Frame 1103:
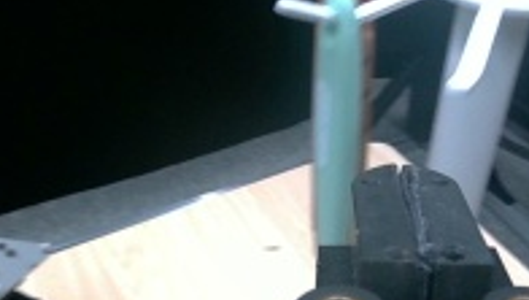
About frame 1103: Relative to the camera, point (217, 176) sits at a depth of 5.1 feet.
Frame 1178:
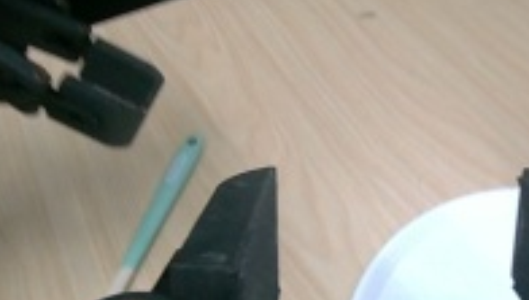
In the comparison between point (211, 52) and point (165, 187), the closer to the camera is point (165, 187).
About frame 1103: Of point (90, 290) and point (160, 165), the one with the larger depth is point (160, 165).
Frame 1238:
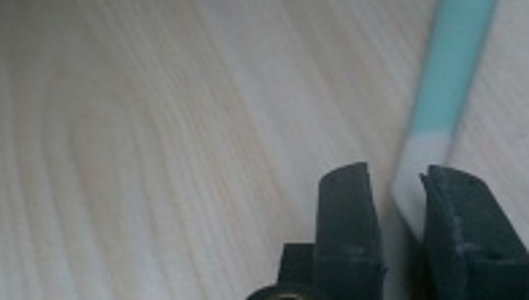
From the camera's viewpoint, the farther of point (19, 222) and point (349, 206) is point (19, 222).
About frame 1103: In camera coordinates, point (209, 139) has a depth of 4.9 feet.
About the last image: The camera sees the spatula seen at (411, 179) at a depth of 0.3 feet.
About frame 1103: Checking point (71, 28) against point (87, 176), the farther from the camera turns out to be point (87, 176).
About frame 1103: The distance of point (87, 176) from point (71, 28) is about 1.2 feet.
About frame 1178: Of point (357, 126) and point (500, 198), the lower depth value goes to point (500, 198).
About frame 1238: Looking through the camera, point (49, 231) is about 0.4 feet away.
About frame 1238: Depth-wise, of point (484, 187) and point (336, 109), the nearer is point (484, 187).
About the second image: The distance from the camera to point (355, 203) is 1.2 feet.
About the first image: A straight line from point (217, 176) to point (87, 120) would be 1.2 feet long.
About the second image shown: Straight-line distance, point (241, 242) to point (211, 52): 1.3 feet.
